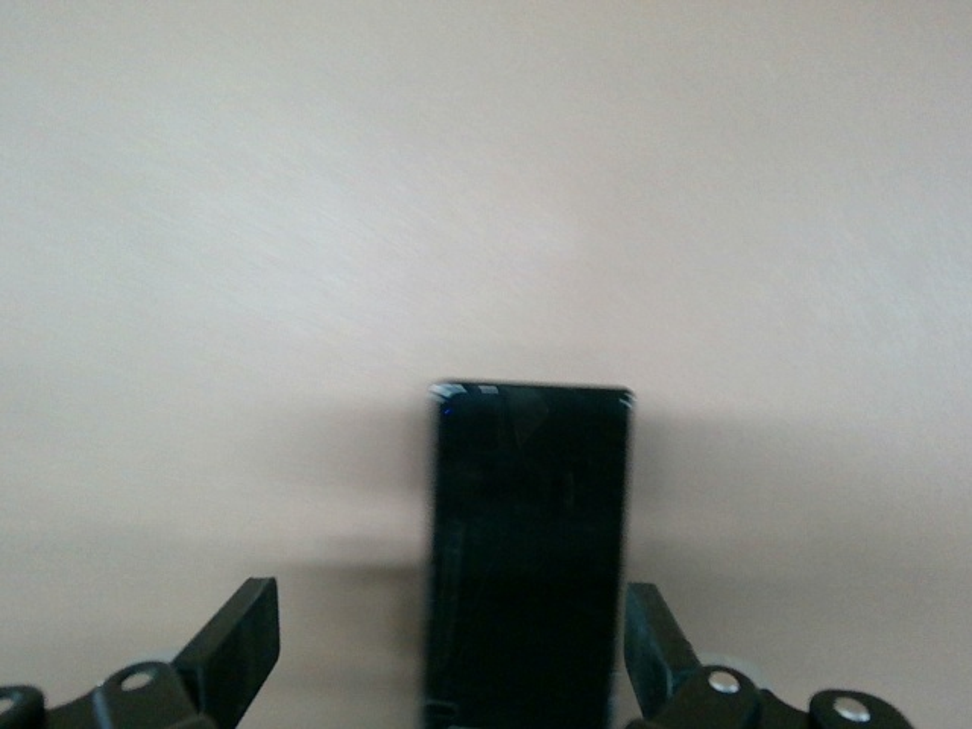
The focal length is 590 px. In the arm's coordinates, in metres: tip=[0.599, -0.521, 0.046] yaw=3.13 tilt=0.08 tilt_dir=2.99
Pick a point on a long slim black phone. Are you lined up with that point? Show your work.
Long slim black phone: pixel (527, 556)
Spot straight below the gripper: (453, 584)
Offset right in the picture ≈ 0.022 m
Offset up in the picture ≈ 0.007 m
Picture right, in the arm's axes = (cos(yaw), sin(yaw)) = (cos(3.13), sin(3.13)) = (-1.000, 0.012)
Picture up, in the arm's axes = (-sin(yaw), cos(yaw)) = (-0.012, -1.000)
Move = offset right * picture right + offset up * picture up = 0.022 * (-1.000, 0.012) + 0.007 * (-0.012, -1.000) = (-0.022, -0.007) m
Goal = tip + move = (0.599, -0.521) + (-0.022, -0.007) = (0.577, -0.528) m
Distance to move = sqrt((-0.022)^2 + (-0.007)^2) = 0.023 m
Lined up (within 0.02 m)? 0.023 >= 0.02, so no
